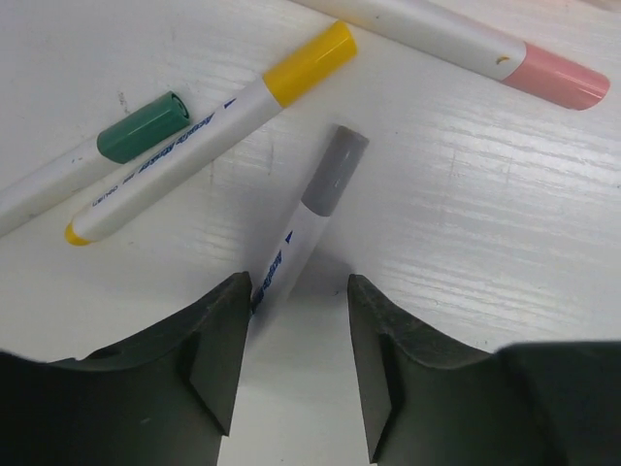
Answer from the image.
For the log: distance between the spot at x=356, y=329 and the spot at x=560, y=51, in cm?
I get 11 cm.
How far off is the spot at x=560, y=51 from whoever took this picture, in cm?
Looks like 12 cm.
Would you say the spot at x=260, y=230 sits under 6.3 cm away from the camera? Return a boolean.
false
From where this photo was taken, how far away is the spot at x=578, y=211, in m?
Estimated at 0.14 m.
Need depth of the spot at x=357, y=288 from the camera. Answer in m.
Approximately 0.12 m.
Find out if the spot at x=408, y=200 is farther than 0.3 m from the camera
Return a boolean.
false
